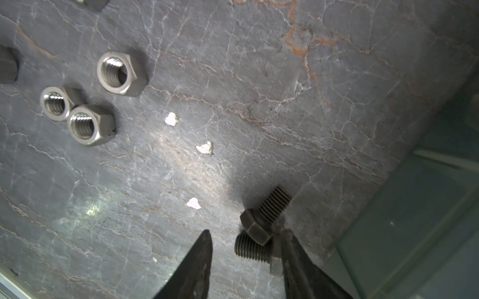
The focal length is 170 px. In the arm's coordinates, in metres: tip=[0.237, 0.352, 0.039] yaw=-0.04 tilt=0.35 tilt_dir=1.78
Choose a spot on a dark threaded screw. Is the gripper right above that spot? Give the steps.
Dark threaded screw: at (248, 249)
Going straight down, the gripper lands at: (245, 232)
Error right in the picture ≈ 0.002 m
Error up in the picture ≈ -0.016 m
Picture right, in the arm's axes = (cos(yaw), sin(yaw)) = (cos(-0.04), sin(-0.04)) = (0.999, -0.040)
Picture up, in the arm's axes = (-sin(yaw), cos(yaw)) = (0.040, 0.999)
Move = error right · picture right + error up · picture up = 0.002 · (0.999, -0.040) + (-0.016) · (0.040, 0.999) = (0.001, -0.016) m
New position = tip + move = (0.237, 0.352) + (0.001, -0.016) = (0.238, 0.336) m
Distance to move = √(0.001² + (-0.016)²) = 0.016 m
Lined up (within 0.02 m)? 0.016 < 0.02, so yes
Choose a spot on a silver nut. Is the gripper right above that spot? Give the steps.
Silver nut: at (120, 71)
Going straight down, the gripper lands at: (245, 232)
Error right in the picture ≈ -0.087 m
Error up in the picture ≈ 0.094 m
Picture right, in the arm's axes = (cos(yaw), sin(yaw)) = (cos(-0.04), sin(-0.04)) = (0.999, -0.040)
Picture up, in the arm's axes = (-sin(yaw), cos(yaw)) = (0.040, 0.999)
Move = error right · picture right + error up · picture up = -0.087 · (0.999, -0.040) + 0.094 · (0.040, 0.999) = (-0.083, 0.097) m
New position = tip + move = (0.237, 0.352) + (-0.083, 0.097) = (0.154, 0.449) m
Distance to move = √((-0.083)² + 0.097²) = 0.128 m
Lined up (within 0.02 m)? 0.128 ≥ 0.02, so no
